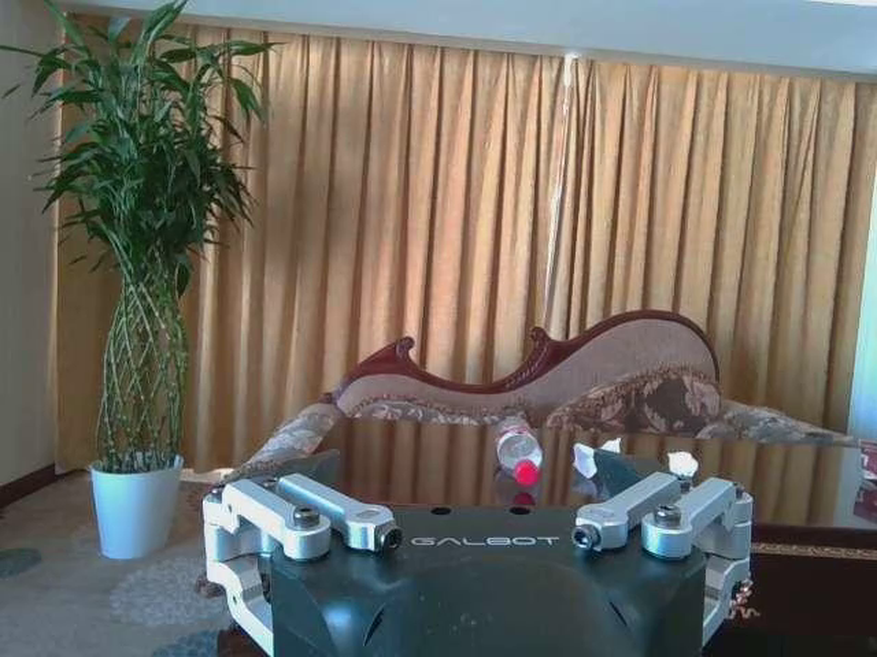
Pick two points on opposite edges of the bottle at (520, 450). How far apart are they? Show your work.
Actual size ≈ 6.8 cm
Endpoints: (496, 452), (540, 449)
Size in pixels = sqrt((540 - 496)^2 + (452 - 449)^2) = 44 px
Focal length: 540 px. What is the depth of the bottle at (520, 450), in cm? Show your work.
Depth = focal length * actual size / size in pixels = 540 * 6.8 / 44 = 83.5 cm
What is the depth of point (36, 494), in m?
2.58
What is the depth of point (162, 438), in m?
2.23
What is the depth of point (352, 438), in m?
0.99
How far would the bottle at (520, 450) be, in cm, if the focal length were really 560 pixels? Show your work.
Depth = focal length * actual size / size in pixels = 560 * 6.8 / 44 = 86.5 cm
